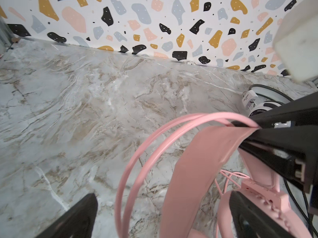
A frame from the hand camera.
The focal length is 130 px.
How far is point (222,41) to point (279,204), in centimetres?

approx. 48.8 cm

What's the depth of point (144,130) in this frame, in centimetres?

approx. 32.3 cm

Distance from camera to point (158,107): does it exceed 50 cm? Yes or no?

no

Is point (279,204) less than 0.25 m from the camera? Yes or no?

yes

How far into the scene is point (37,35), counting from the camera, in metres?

approx. 0.433 m

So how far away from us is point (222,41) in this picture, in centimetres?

approx. 47.0 cm

